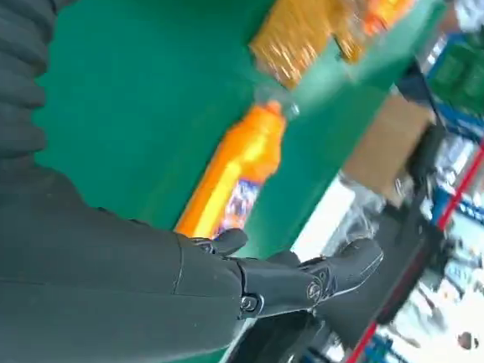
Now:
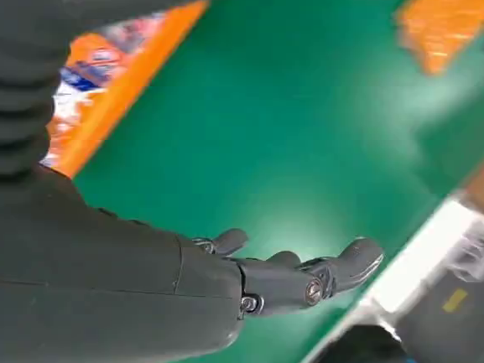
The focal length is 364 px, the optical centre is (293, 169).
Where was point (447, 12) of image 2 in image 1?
[293, 36]
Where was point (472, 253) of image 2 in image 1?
[360, 222]
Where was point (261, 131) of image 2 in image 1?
[140, 166]
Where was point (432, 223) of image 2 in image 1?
[321, 204]
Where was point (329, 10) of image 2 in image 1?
[183, 54]
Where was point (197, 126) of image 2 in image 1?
[74, 176]
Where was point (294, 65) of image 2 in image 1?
[160, 106]
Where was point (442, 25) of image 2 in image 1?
[291, 47]
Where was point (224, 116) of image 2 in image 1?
[100, 162]
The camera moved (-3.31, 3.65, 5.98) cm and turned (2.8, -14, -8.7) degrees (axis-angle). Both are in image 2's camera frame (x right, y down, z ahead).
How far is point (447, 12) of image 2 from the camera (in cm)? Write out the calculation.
Match in image 1: (293, 36)
Lens distortion: small
With the camera's turn undone = (293, 36) rotated by (-2.8, 14, 8.7) degrees = (402, 60)
Parallax in y = 60 - 12 = 48 px
Pixels from centre = 60 - 169 = -109 px
Depth = (focal length * move down - pixels from centre * move ahead) / parallax = (364 * 3.65 - (-109) * 5.98) / 48 = (1328.6 - (-651.82)) / 48 = 1980.42 / 48 = 41.3 cm
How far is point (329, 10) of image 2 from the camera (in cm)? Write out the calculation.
Match in image 1: (183, 54)
Lens distortion: small
With the camera's turn undone = (183, 54) rotated by (-2.8, 14, 8.7) degrees = (292, 69)
Parallax in y = 69 - 10 = 59 px
Pixels from centre = 69 - 169 = -100 px
Depth = (focal length * move down - pixels from centre * move ahead) / parallax = (364 * 3.65 - (-100) * 5.98) / 59 = (1328.6 - (-598)) / 59 = 1926.6 / 59 = 32.7 cm
